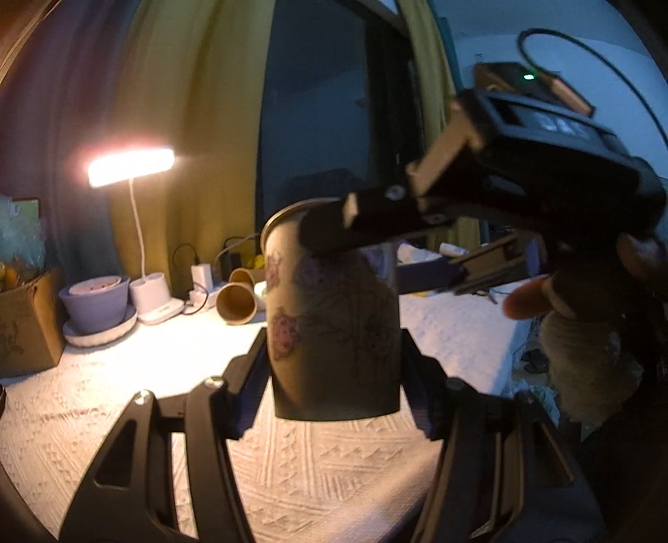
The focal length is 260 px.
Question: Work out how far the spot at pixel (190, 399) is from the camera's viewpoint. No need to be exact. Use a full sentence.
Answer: Along the camera's viewing axis, the spot at pixel (190, 399) is 63 millimeters out.

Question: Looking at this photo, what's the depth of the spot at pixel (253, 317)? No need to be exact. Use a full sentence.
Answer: The spot at pixel (253, 317) has a depth from the camera of 441 millimeters.

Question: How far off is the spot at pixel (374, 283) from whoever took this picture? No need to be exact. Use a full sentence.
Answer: The distance between the lens and the spot at pixel (374, 283) is 92 millimeters.

